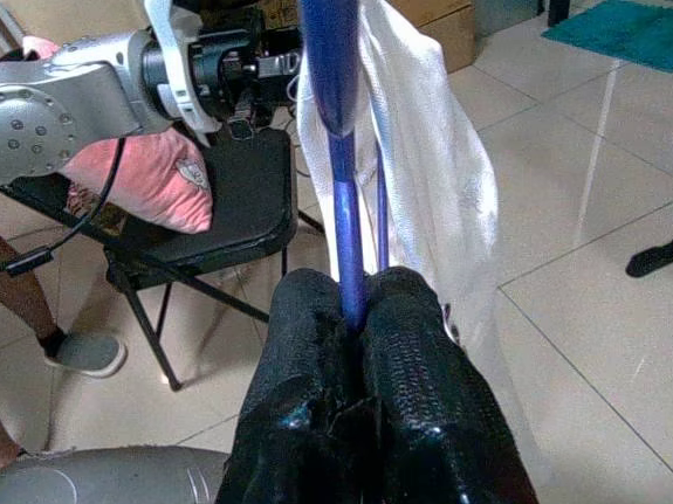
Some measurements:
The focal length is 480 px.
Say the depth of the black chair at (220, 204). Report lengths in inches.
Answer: Somewhere near 36.9 inches.
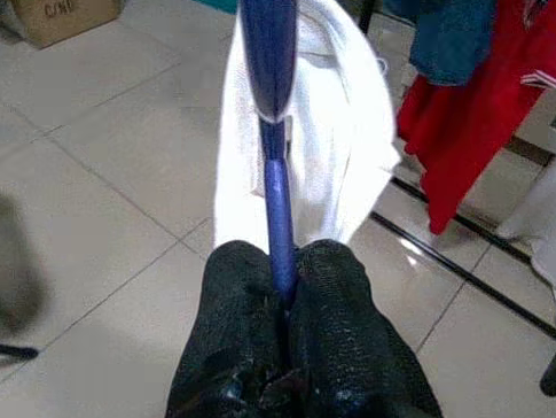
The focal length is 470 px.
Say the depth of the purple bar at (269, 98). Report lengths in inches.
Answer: Somewhere near 3.6 inches.
